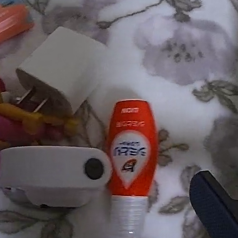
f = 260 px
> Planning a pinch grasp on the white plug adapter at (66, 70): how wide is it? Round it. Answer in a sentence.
The width of the white plug adapter at (66, 70) is 5 cm.
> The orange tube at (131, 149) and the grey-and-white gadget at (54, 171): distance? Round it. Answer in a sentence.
distance from the orange tube at (131, 149) to the grey-and-white gadget at (54, 171) is roughly 4 cm
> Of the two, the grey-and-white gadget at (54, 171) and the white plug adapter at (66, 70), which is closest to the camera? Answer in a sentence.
In the depth comparison of the grey-and-white gadget at (54, 171) and the white plug adapter at (66, 70), the closer one is the grey-and-white gadget.
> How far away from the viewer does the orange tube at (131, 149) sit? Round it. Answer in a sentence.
From where the picture was taken, the orange tube at (131, 149) is about 13 cm away.
